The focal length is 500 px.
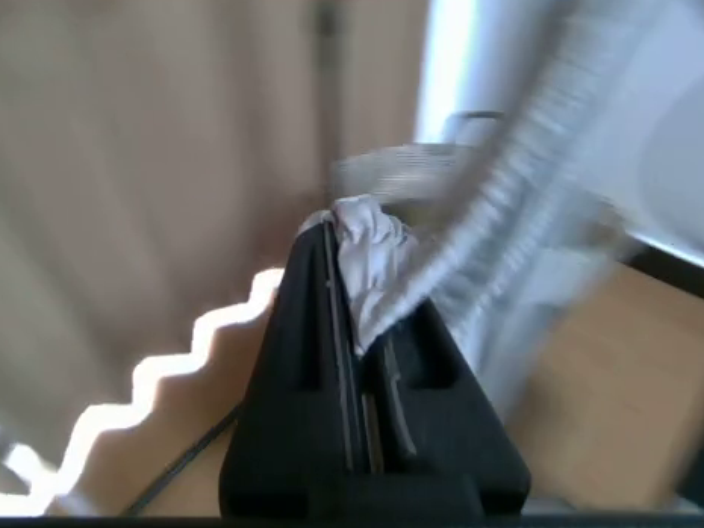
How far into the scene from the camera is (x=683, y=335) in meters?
1.265

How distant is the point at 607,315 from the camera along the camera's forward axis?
4.249 feet

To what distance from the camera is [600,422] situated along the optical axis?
1.096 metres

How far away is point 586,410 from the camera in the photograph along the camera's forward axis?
1.112 metres

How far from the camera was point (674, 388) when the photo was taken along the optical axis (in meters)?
1.164

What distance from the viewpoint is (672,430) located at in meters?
1.091

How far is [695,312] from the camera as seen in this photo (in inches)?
51.71

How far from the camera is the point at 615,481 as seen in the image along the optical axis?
1016mm

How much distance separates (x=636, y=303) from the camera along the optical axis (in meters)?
1.323
